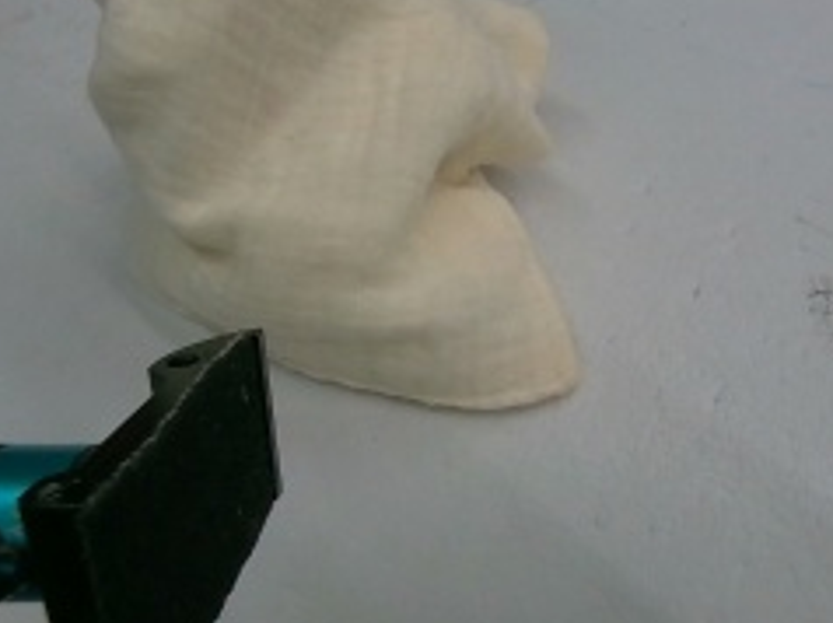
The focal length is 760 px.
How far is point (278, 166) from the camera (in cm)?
16.3
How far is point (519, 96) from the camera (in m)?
0.199
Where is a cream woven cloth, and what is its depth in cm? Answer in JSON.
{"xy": [316, 82], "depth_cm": 17.0}
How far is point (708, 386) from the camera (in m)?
0.176
